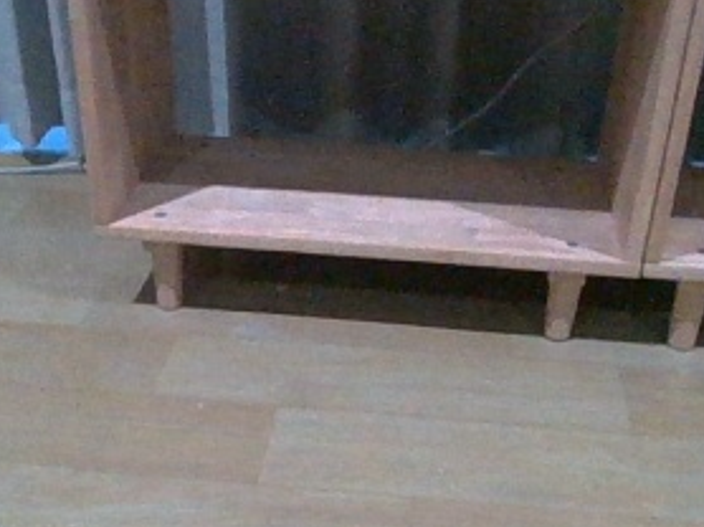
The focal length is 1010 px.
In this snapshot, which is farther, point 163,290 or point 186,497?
point 163,290

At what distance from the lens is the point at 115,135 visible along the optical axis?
1.128 m

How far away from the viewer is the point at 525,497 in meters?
0.928

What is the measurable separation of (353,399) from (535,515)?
0.779 ft

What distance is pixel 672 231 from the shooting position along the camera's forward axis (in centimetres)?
115.8

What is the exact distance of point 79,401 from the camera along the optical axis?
1035 millimetres

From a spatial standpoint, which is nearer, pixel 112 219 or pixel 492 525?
pixel 492 525

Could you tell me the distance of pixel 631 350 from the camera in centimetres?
114.8

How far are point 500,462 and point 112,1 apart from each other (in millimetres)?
620

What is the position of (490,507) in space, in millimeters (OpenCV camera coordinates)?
(126, 225, 916)

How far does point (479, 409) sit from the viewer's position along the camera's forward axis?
3.436 ft

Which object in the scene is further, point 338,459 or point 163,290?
point 163,290

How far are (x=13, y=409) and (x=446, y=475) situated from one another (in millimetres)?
448

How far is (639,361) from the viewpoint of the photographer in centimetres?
113.2

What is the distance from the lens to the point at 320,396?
3.466 feet

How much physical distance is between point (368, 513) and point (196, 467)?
6.84 inches

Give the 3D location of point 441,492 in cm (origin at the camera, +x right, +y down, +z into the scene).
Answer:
(8.4, 21.4, 93.1)

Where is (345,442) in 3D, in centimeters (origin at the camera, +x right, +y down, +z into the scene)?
(-0.7, 17.7, 99.0)

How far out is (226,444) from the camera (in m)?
0.985

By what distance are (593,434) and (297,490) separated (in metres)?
0.308

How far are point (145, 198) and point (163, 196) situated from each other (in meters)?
0.022
